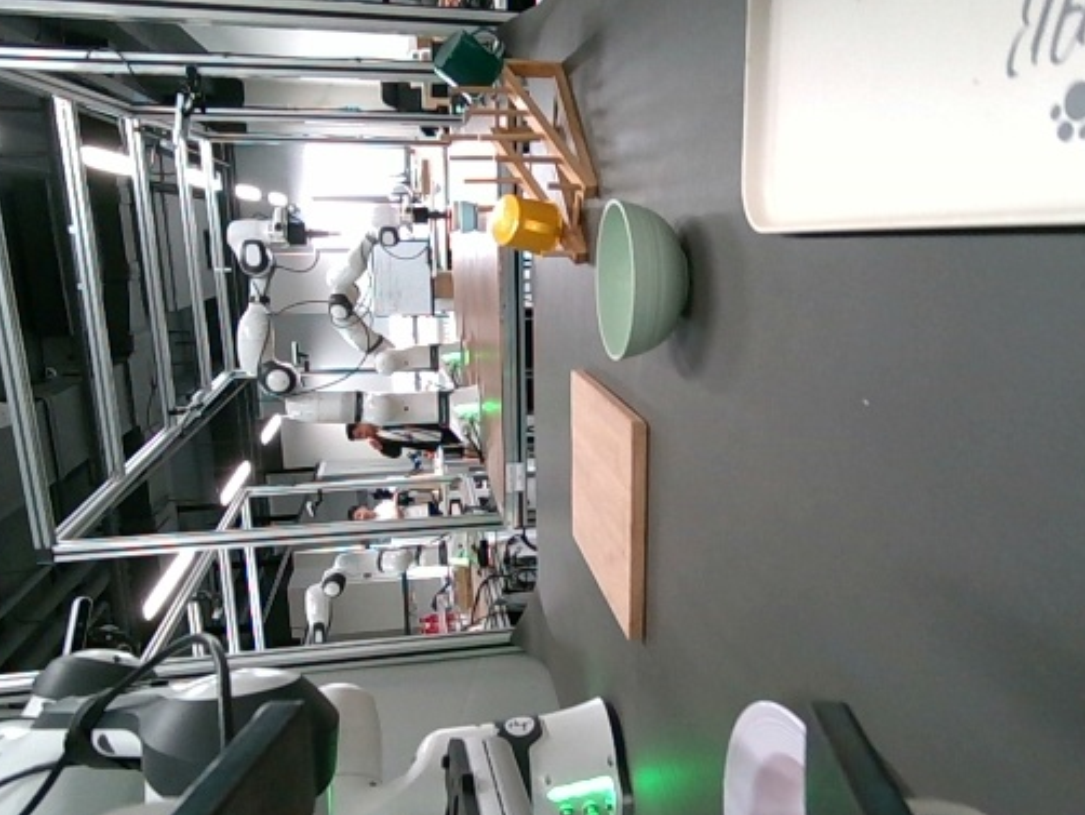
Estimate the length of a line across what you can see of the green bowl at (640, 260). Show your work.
True size ≈ 11.7 cm
Edge pixels: (639, 205), (645, 352)
Size in the image = sqrt((645 - 639)^2 + (352 - 205)^2) = 147 px
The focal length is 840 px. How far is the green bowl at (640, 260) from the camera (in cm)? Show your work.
Depth = focal length * true size / size in the image = 840 * 11.7 / 147 = 66.9 cm
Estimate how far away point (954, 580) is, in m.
0.362
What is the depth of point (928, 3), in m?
0.358
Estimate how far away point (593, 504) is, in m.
1.032
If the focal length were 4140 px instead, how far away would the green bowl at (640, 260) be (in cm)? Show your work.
Depth = focal length * true size / size in the image = 4140 * 11.7 / 147 = 329.5 cm
